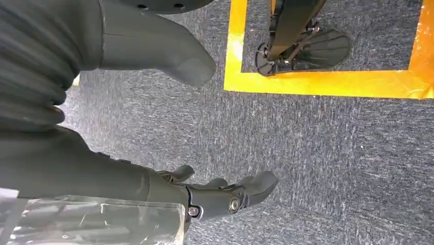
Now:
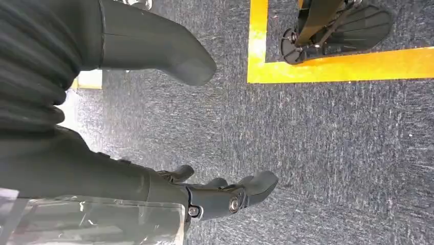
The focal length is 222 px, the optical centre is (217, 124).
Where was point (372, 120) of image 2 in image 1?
[331, 131]
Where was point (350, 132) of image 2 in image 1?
[313, 142]
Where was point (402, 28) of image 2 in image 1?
[358, 52]
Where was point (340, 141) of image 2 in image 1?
[304, 149]
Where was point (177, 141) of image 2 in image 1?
[154, 142]
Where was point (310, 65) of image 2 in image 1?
[280, 78]
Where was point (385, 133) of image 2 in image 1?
[341, 144]
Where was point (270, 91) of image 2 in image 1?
[244, 99]
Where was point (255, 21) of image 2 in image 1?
[233, 32]
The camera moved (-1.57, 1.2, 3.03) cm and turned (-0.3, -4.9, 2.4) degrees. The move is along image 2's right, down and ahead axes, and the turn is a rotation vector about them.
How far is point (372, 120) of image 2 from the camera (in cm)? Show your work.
Match in image 1: (331, 131)
Lens distortion: small
Corrected for the turn = (331, 131) rotated by (0.3, 4.9, -2.4) degrees = (356, 125)
Disparity in x = 356 - 372 = -16 px
Pixels from centre = 356 - 217 = 139 px
Depth = (focal length * move right - pixels from centre * move ahead) / disparity = (222 * (-1.57) - 139 * 3.03) / (-16) = (-348.54 - 421.17) / (-16) = -769.71 / (-16) = 48.1 cm
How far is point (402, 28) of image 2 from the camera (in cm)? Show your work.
Match in image 1: (358, 52)
Lens distortion: small
Corrected for the turn = (358, 52) rotated by (0.3, 4.9, -2.4) degrees = (383, 40)
Disparity in x = 383 - 402 = -19 px
Pixels from centre = 383 - 217 = 166 px
Depth = (focal length * move right - pixels from centre * move ahead) / disparity = (222 * (-1.57) - 166 * 3.03) / (-19) = (-348.54 - 502.98) / (-19) = -851.52 / (-19) = 44.8 cm
